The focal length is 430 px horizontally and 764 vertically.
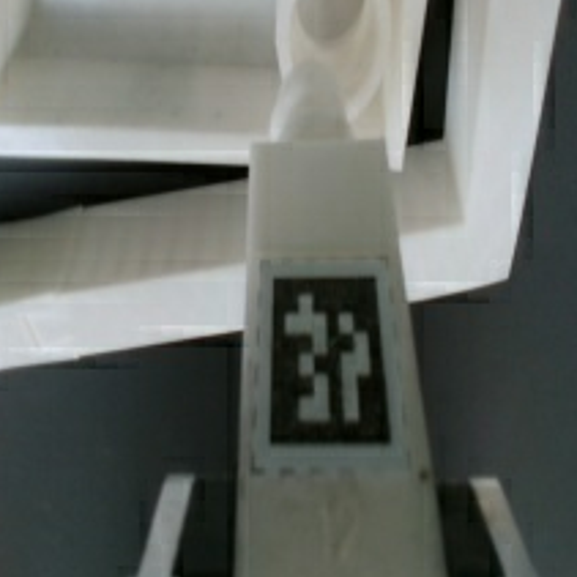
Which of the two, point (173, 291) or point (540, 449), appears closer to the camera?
point (173, 291)

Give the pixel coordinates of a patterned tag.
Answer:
[329,359]

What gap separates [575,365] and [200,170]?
0.203m

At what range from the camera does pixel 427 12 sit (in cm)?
15.1

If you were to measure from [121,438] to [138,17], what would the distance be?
6.06 inches

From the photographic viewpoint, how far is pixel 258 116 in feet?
0.467

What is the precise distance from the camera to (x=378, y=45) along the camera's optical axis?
4.96 inches

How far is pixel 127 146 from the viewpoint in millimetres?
137

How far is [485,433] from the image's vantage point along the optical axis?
10.04 inches

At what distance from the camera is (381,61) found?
5.00 inches

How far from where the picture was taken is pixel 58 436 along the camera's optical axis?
0.828 feet

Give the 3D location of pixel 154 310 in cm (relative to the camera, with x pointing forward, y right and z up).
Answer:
(17.0, -5.2, -0.5)

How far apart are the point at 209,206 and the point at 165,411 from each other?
97 millimetres

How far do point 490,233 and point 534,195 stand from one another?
0.046 m

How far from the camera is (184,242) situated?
0.169 m

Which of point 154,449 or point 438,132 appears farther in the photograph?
point 154,449

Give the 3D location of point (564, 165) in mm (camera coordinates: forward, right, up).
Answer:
(178, 115, 29)

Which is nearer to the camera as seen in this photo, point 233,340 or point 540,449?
point 233,340
